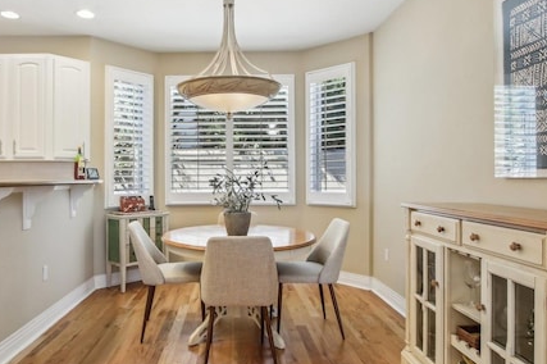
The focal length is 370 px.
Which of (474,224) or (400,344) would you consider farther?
(400,344)

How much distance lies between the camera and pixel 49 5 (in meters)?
3.08

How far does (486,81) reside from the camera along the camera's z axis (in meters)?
2.37

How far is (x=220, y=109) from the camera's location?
2977mm

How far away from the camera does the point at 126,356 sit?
8.01 feet

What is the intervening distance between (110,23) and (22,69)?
1.00 m

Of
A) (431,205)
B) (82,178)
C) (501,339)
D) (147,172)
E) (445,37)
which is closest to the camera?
(501,339)

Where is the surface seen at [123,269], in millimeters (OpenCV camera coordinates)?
(-1621, 941, 3799)

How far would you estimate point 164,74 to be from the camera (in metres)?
4.49

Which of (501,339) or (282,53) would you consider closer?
(501,339)

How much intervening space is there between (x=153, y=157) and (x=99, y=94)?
3.20 feet

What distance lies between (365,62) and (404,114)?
1013mm

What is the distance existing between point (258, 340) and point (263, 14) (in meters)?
2.90

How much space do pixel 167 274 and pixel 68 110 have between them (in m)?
2.14

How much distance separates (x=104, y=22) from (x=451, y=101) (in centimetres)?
321

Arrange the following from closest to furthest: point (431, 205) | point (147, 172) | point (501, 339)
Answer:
point (501, 339), point (431, 205), point (147, 172)

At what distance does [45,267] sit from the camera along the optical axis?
2876 millimetres

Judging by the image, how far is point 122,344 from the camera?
263 cm

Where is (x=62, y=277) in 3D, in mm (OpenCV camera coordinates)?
(-1948, 877, 3178)

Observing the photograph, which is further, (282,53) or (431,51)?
(282,53)

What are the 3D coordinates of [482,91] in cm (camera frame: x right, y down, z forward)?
(125, -56, 241)

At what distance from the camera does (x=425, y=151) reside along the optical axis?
10.2 ft

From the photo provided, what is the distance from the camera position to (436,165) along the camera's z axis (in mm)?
2970
